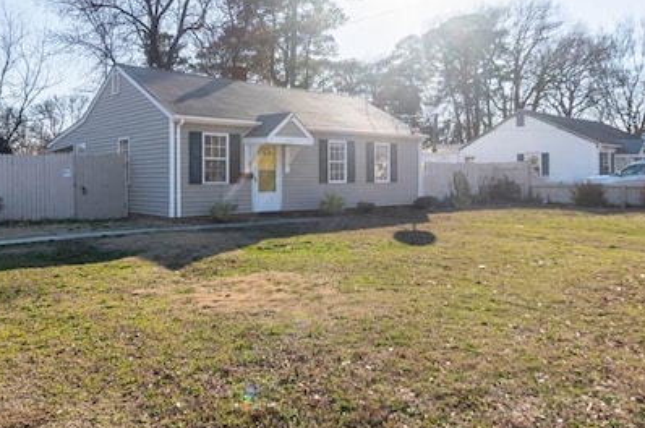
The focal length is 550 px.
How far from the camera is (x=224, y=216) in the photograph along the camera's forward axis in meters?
14.0

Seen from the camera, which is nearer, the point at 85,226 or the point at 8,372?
the point at 8,372

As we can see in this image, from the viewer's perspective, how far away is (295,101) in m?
18.3

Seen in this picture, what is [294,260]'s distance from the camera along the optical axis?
27.7ft

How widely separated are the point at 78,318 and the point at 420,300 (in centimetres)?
342

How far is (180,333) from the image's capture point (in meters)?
4.83

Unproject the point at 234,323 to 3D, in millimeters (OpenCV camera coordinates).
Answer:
(-814, 994, 5094)

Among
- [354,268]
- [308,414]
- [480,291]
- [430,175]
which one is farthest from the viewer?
[430,175]

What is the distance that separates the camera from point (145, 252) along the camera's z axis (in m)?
9.17

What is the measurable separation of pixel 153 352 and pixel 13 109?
29590 mm

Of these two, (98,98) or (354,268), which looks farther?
(98,98)

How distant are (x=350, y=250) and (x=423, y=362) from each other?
211 inches

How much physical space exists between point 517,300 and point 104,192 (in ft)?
40.7

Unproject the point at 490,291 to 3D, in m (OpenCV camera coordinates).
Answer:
(1.90, 0.86, 6.30)

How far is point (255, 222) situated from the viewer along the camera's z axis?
45.3ft

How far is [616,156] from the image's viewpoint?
100 feet

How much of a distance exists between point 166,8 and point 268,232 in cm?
2029

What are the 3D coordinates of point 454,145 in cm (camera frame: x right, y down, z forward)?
(1051, -555, 4336)

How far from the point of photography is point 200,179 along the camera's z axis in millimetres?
14144

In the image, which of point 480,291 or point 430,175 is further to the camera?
point 430,175

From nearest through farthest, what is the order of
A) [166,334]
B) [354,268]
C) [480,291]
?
1. [166,334]
2. [480,291]
3. [354,268]

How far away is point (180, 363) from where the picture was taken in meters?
4.12

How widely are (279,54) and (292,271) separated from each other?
80.0 ft
